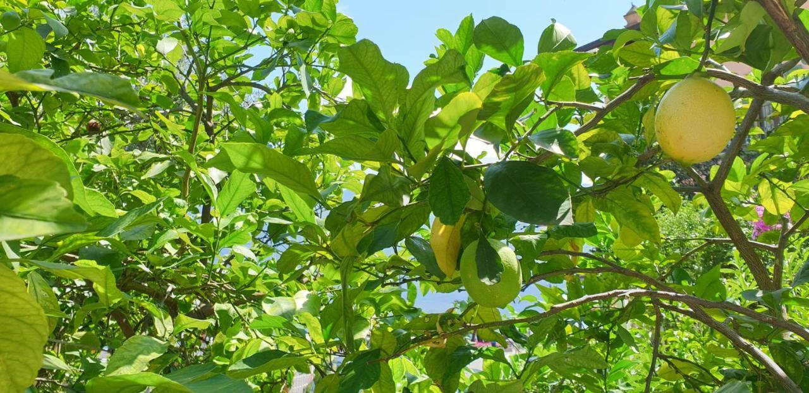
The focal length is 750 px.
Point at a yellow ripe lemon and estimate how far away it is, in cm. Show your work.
Position in the image: (694, 120)
Edge pixels: (679, 162), (708, 80)
Span in the image = √((708 - 679)² + (162 - 80)²) = 87 px
True span ≈ 8.8 cm
Distance = focal length × true span / span in the image = 750 × 8.8 / 87 = 75.9 cm
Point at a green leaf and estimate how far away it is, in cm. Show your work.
Position in the image: (427, 97)
Edge pixels: (403, 141), (453, 49)
Span in the image = √((453 - 403)² + (141 - 49)²) = 105 px
True span ≈ 8.9 cm
Distance = focal length × true span / span in the image = 750 × 8.9 / 105 = 63.6 cm
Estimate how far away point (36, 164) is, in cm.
41.7
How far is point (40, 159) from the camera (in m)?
0.418
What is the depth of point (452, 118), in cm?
61.3
